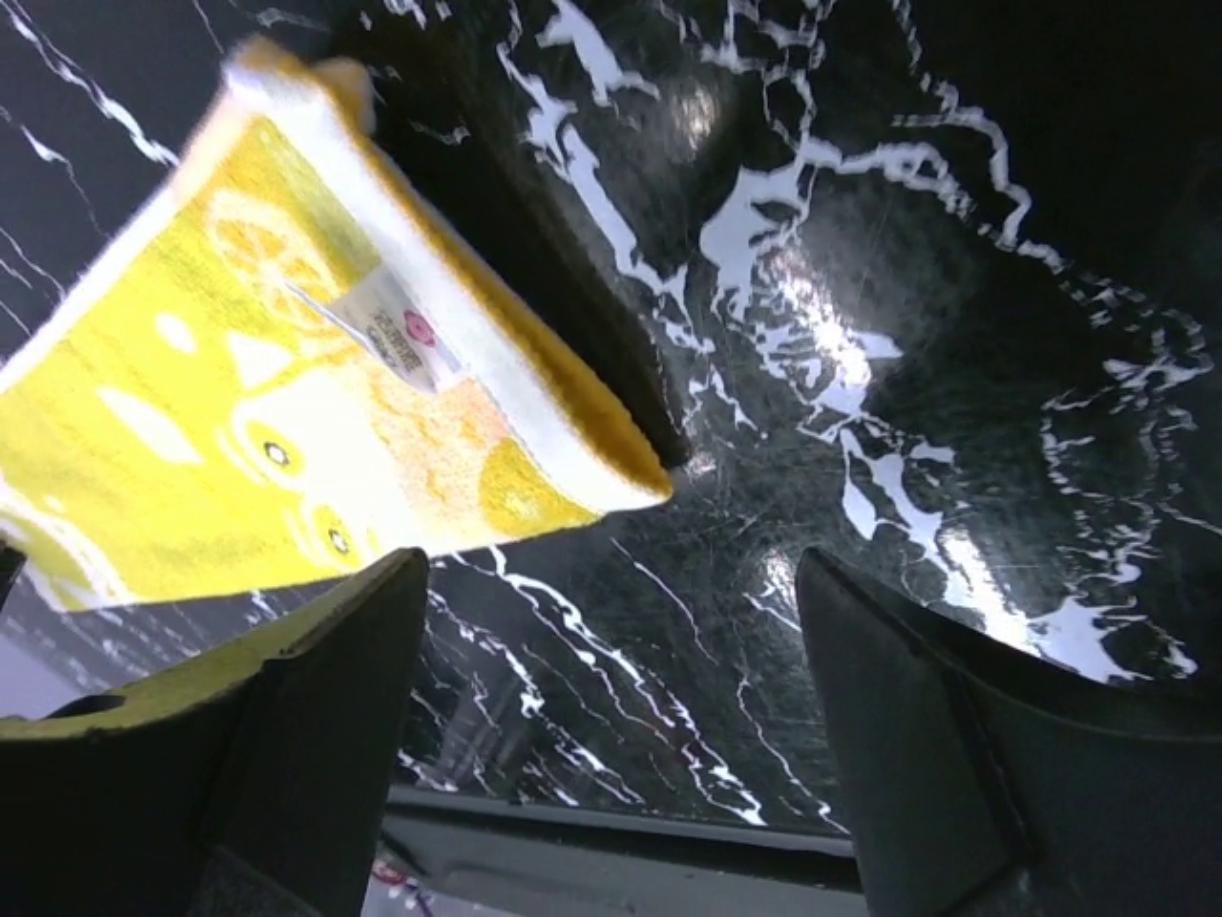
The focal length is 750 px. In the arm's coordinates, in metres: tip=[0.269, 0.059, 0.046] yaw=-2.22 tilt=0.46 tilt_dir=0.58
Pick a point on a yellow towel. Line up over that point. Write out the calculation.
Yellow towel: pixel (287, 386)
Spot straight below the gripper: (664, 475)
Error right in the picture ≈ -0.116 m
Error up in the picture ≈ -0.009 m, after correcting for the viewing angle (in raw pixels, the point is above the landing spot)
Picture right, in the arm's axes = (cos(yaw), sin(yaw)) = (cos(-2.22), sin(-2.22)) = (-0.605, -0.797)
Picture up, in the arm's axes = (-sin(yaw), cos(yaw)) = (0.797, -0.605)
Move = error right * picture right + error up * picture up = -0.116 * (-0.605, -0.797) + (-0.009) * (0.797, -0.605) = (0.063, 0.098) m
Goal = tip + move = (0.269, 0.059) + (0.063, 0.098) = (0.332, 0.157) m
Distance to move = sqrt(0.063^2 + 0.098^2) = 0.117 m
Lined up already (within 0.02 m)? 0.117 >= 0.02, so no
